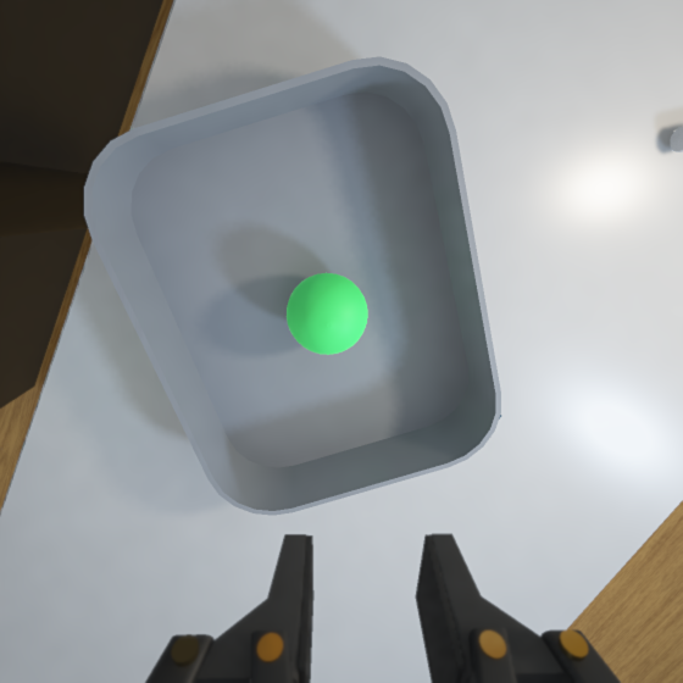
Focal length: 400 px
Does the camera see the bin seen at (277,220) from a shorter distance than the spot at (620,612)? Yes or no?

yes

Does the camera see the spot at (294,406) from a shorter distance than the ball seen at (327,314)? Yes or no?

no

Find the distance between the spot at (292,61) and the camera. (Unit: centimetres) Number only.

26.0

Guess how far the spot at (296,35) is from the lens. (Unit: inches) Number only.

10.1

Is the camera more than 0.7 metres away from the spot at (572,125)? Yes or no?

no

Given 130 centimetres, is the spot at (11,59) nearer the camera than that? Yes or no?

yes

